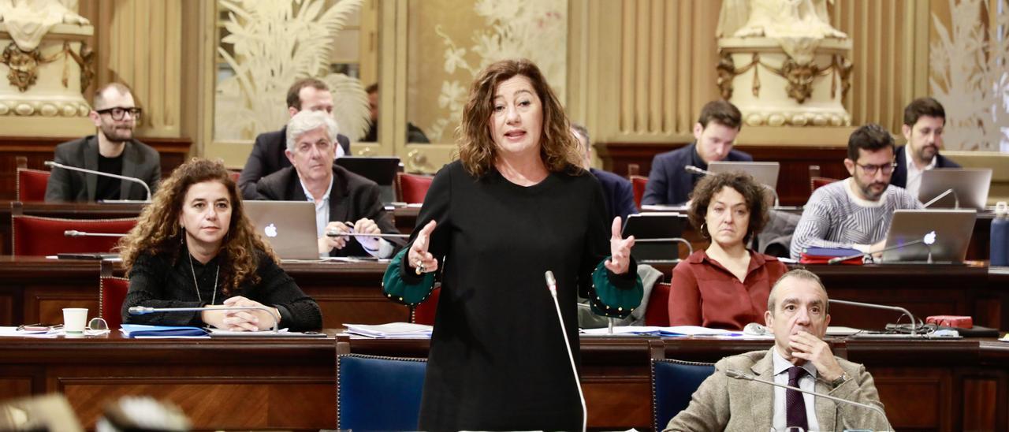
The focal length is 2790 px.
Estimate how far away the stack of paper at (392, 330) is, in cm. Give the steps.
Opposite edges: (345, 329), (432, 331)
True span ≈ 22.2 cm
Span in pixels = √((432 - 345)² + (331 - 329)²) = 87 px
Depth = focal length × true span / span in pixels = 2790 × 22.2 / 87 = 711.9 cm
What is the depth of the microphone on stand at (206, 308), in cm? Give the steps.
Opposite edges: (129, 307), (278, 325)
True span ≈ 38.7 cm
Span in pixels = √((278 - 129)² + (325 - 307)²) = 150 px
Depth = focal length × true span / span in pixels = 2790 × 38.7 / 150 = 719.8 cm
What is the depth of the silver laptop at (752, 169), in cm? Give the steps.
Opposite edges: (708, 163), (778, 178)
True span ≈ 35.8 cm
Span in pixels = √((778 - 708)² + (178 - 163)²) = 72 px
Depth = focal length × true span / span in pixels = 2790 × 35.8 / 72 = 1387.2 cm
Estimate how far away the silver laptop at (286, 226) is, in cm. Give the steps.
Opposite edges: (244, 212), (315, 212)
True span ≈ 25.2 cm
Span in pixels = 315 - 244 = 71 px
Depth = focal length × true span / span in pixels = 2790 × 25.2 / 71 = 990.3 cm
